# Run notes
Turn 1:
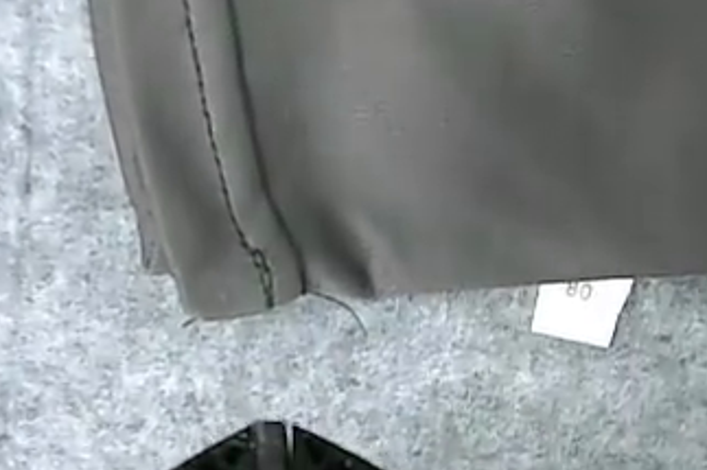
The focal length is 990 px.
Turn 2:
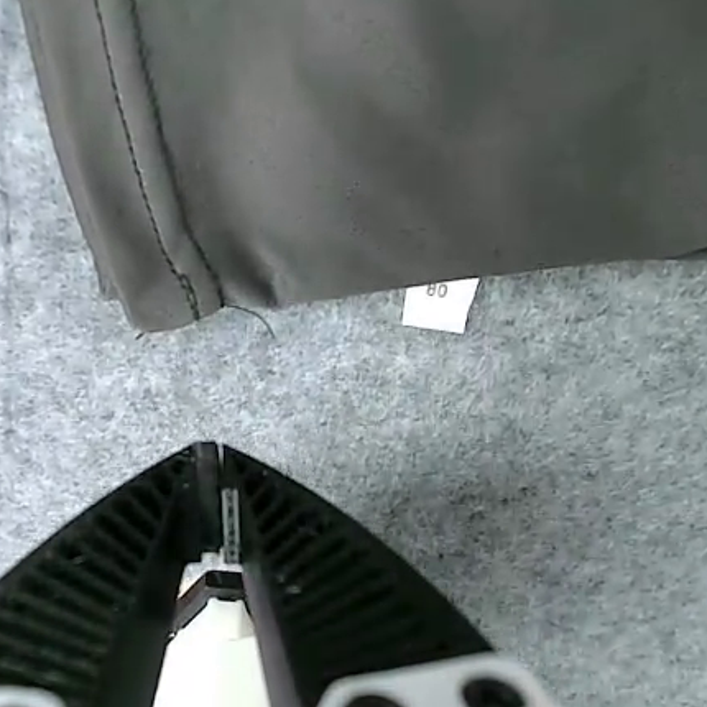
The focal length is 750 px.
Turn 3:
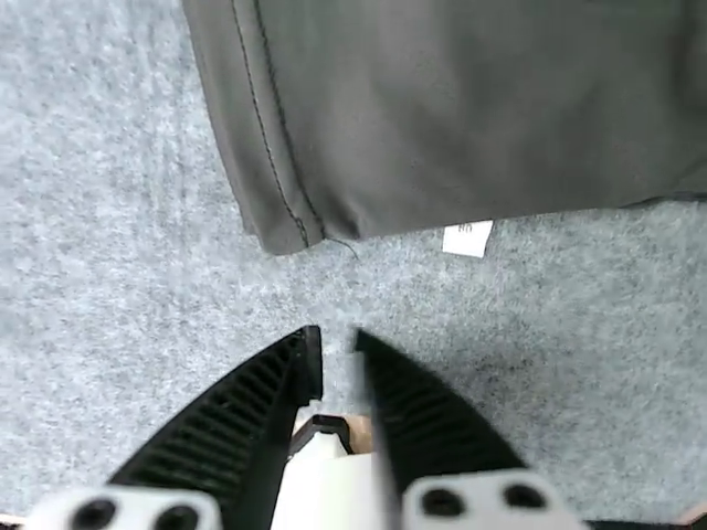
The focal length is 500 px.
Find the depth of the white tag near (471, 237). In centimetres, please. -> roughly 18.3 centimetres
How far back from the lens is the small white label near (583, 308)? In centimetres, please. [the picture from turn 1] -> roughly 18.5 centimetres
